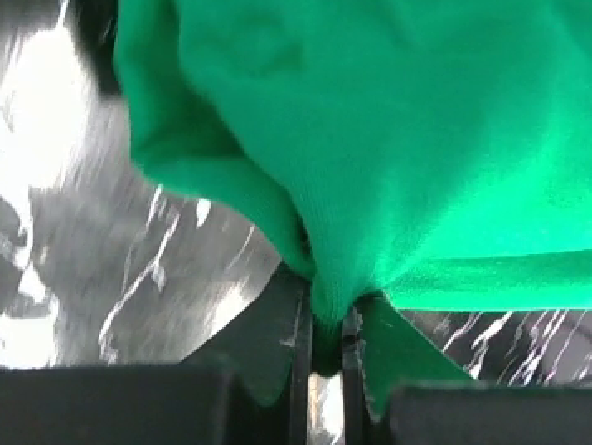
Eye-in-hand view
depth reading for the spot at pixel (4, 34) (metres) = 0.19
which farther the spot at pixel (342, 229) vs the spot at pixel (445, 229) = spot at pixel (445, 229)
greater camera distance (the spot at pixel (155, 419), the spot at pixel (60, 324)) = spot at pixel (60, 324)
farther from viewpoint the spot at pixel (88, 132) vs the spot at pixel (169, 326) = spot at pixel (169, 326)
